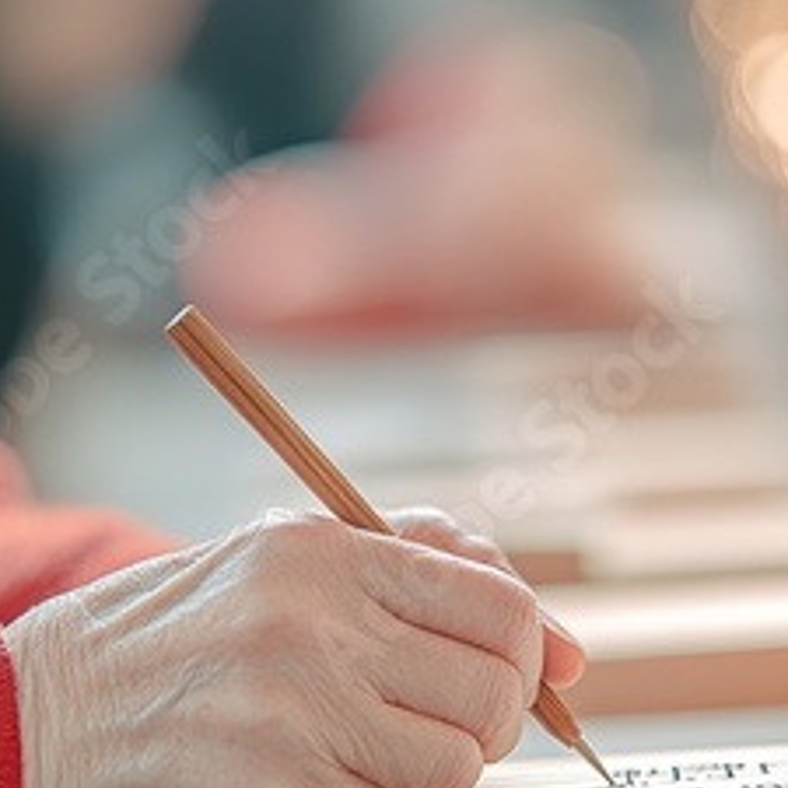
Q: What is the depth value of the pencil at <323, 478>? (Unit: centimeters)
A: 97
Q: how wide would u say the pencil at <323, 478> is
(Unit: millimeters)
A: 8
